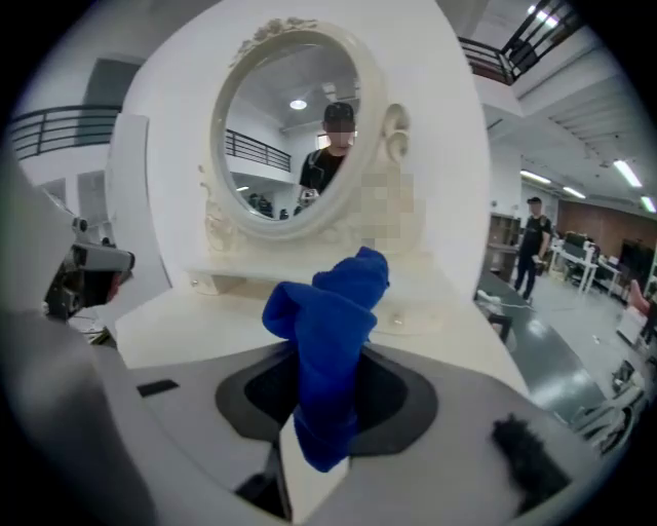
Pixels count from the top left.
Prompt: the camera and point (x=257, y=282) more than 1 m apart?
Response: no

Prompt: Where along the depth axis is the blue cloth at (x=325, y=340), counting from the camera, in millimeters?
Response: ~75 mm

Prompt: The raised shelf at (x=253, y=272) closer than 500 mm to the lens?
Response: yes

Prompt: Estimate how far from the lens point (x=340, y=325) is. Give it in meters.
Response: ~0.075 m

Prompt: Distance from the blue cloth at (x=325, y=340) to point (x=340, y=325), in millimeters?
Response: ~11 mm

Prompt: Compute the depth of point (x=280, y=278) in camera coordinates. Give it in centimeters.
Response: ~28.7 cm

